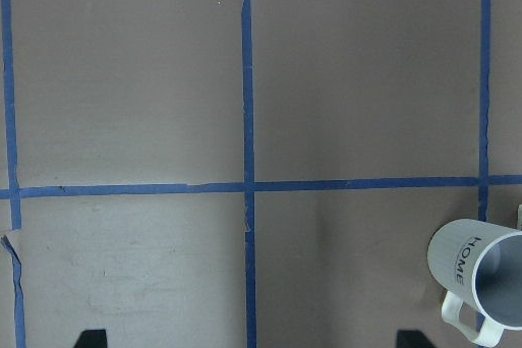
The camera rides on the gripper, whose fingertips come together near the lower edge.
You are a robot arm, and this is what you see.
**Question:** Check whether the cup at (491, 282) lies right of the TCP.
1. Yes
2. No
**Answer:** 1

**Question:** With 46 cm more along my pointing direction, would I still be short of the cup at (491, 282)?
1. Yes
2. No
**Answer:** 2

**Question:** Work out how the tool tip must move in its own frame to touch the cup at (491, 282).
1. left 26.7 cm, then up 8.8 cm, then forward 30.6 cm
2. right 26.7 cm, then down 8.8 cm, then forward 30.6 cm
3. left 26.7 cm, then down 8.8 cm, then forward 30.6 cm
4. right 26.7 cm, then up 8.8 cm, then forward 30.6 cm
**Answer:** 2

